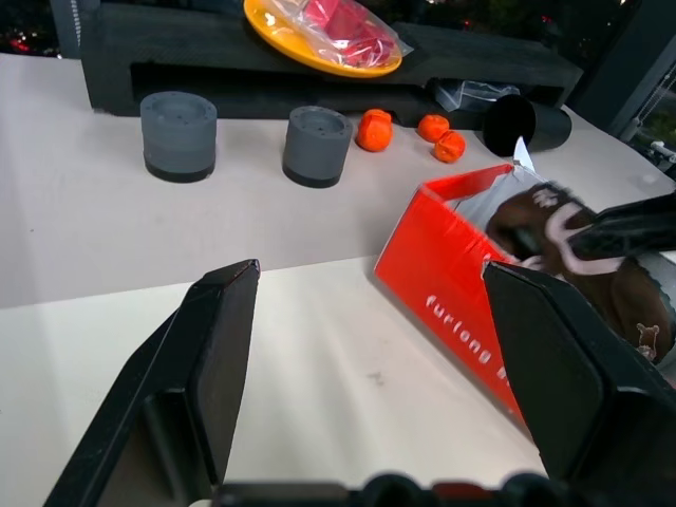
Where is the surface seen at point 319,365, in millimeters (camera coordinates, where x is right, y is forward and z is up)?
(-11, 276, -74)

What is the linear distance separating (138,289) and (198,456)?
24.8cm

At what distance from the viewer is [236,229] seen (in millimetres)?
353

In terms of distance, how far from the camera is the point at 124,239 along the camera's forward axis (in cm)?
31.7

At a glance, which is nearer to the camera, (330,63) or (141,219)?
(141,219)

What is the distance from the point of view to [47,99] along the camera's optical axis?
421mm

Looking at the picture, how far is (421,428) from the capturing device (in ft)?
0.854

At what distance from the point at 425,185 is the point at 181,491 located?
0.791ft

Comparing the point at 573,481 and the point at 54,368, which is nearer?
the point at 573,481

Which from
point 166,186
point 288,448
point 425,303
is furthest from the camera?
point 166,186

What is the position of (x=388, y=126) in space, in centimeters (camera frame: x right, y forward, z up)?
(6.1, 48.6, 15.0)

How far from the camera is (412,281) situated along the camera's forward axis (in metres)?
0.299

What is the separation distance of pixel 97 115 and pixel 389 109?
13.22 inches

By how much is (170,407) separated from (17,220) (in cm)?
32.8

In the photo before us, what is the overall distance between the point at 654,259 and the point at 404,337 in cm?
17.3

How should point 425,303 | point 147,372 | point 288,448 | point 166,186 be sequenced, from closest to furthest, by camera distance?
point 147,372, point 288,448, point 425,303, point 166,186

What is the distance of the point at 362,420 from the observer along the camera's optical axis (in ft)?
0.836

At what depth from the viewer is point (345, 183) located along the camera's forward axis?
439 millimetres

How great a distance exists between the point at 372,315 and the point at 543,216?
5.80 inches

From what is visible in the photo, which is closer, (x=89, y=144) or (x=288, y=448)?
(x=288, y=448)

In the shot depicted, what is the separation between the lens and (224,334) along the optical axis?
7.5 cm

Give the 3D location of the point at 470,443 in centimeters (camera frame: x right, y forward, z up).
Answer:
(8.5, 26.0, -12.0)

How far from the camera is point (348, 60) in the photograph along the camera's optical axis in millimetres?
460
